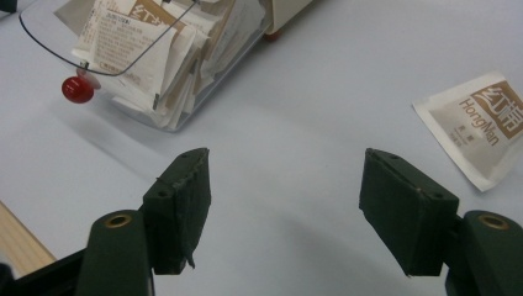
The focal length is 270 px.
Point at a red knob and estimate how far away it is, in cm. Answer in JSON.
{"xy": [77, 89], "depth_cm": 16.6}
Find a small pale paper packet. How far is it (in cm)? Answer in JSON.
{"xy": [471, 115], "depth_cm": 15.3}
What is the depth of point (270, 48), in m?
0.225
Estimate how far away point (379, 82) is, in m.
0.193
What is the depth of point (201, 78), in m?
0.175
